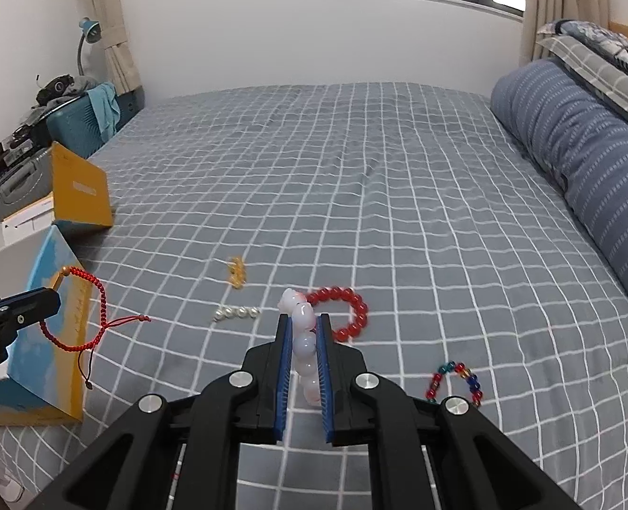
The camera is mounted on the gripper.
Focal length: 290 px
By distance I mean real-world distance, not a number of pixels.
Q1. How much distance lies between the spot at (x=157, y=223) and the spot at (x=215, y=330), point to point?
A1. 282 mm

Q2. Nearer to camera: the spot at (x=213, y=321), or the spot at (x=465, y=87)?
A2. the spot at (x=213, y=321)

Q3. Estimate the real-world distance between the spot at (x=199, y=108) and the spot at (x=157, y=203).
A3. 626 mm

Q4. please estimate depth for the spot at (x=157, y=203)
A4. 531 mm

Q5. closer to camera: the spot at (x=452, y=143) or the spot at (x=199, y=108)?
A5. the spot at (x=452, y=143)

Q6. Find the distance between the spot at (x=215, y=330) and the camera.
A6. 296 mm

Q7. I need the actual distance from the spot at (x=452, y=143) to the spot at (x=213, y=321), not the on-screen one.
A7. 716 mm

